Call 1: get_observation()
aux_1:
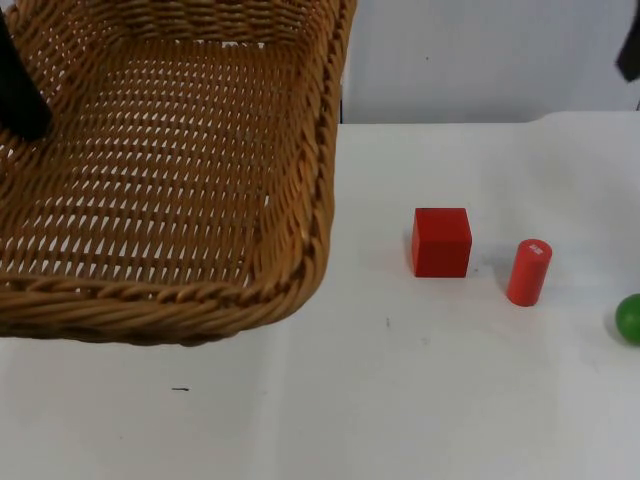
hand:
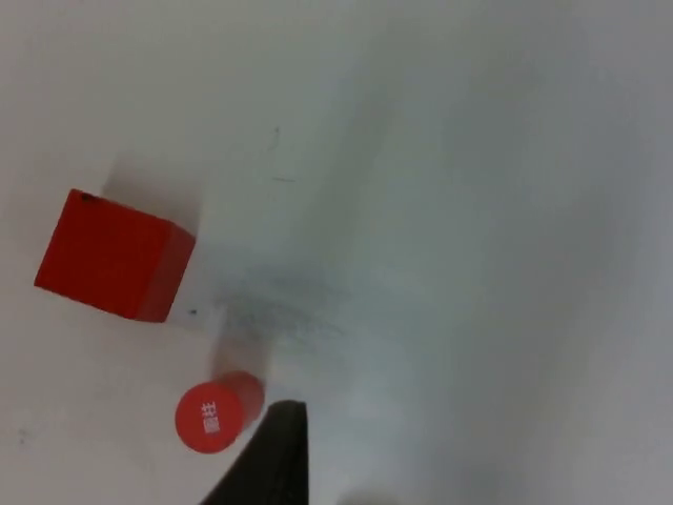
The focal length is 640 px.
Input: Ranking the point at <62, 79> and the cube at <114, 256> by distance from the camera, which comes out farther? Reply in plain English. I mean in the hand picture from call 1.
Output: The point at <62, 79> lies farther out.
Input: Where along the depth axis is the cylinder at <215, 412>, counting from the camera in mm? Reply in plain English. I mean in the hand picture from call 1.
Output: That's 270 mm.
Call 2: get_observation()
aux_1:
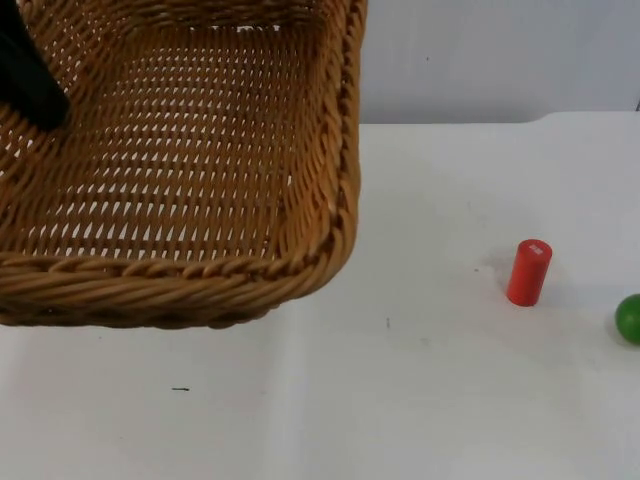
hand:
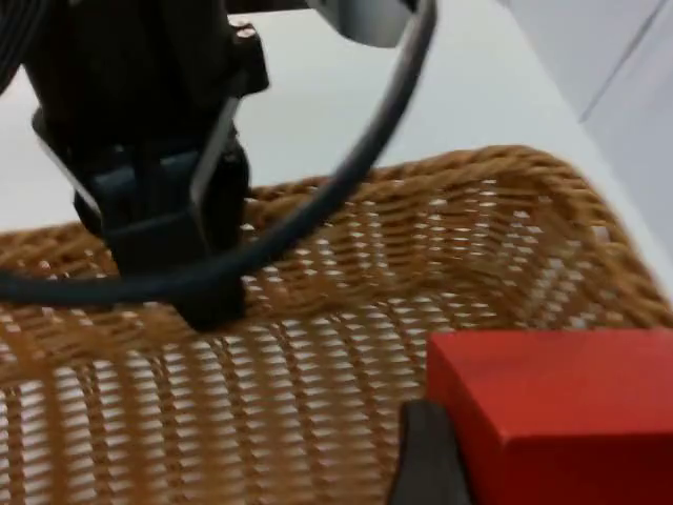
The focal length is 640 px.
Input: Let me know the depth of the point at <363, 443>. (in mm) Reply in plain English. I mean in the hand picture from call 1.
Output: It's about 323 mm away.
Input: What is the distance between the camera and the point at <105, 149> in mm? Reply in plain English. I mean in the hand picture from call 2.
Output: It's roughly 182 mm from the lens.
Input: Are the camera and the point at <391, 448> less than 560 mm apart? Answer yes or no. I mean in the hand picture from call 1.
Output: yes
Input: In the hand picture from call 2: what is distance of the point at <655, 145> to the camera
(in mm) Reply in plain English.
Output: That's 600 mm.
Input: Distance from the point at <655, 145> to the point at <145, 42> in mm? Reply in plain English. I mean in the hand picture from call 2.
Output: ~553 mm
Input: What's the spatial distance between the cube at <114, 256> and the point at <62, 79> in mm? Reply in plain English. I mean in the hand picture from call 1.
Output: Just about 127 mm.
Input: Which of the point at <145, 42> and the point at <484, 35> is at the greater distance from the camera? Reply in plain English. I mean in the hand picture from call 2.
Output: Probably the point at <484, 35>.
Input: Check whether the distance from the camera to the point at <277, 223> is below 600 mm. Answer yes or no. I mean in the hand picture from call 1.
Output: yes
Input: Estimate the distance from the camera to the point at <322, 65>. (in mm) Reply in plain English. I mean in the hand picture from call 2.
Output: The depth is 666 mm.
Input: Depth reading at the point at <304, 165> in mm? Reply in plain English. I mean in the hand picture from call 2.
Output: It's 599 mm away.
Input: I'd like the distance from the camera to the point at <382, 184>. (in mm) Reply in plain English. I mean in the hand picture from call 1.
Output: 338 mm, roughly.
